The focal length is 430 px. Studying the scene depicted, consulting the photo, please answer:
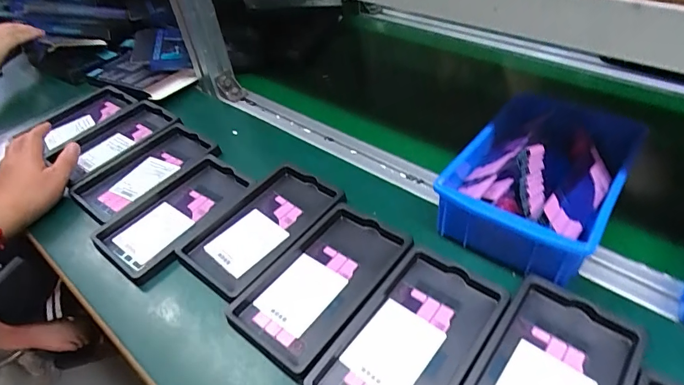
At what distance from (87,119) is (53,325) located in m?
0.67

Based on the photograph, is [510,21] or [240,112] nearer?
[240,112]

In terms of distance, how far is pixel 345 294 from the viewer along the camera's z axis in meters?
0.37

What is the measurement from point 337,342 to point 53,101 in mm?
656

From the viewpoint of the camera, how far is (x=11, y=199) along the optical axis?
452 millimetres

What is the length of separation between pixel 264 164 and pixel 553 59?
440 mm

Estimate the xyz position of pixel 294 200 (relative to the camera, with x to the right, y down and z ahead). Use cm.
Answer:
(-5.2, 0.9, 47.1)

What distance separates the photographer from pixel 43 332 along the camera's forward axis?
1.02 metres

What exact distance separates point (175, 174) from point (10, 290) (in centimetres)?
77.3

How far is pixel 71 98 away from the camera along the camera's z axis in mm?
698

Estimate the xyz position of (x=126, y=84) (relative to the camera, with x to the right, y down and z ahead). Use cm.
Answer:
(-32.0, -16.0, 63.7)

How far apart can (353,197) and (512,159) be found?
191 mm

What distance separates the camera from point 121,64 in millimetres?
674

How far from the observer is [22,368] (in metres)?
1.07

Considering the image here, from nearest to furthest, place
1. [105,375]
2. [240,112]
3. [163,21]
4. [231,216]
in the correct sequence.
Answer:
[231,216], [240,112], [163,21], [105,375]

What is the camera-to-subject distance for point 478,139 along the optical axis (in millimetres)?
407

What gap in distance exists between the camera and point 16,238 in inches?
18.39

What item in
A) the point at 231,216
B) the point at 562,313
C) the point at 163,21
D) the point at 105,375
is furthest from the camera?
the point at 105,375

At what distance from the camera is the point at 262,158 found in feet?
1.95

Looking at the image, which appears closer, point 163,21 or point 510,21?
point 163,21

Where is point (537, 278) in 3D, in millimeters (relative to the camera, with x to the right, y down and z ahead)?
(161, 71, 354)

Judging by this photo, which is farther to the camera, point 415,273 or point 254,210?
point 254,210

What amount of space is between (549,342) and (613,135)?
7.94 inches
